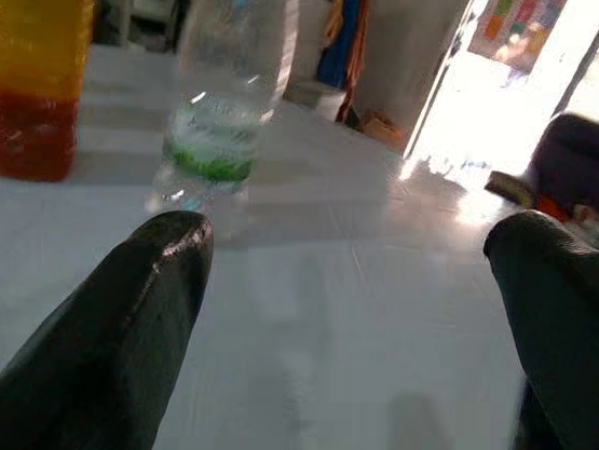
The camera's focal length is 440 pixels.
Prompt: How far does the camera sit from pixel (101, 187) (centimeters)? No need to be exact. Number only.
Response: 32

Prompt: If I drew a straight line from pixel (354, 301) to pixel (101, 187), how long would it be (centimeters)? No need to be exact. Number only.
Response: 20

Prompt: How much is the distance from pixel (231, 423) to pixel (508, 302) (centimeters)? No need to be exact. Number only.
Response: 14

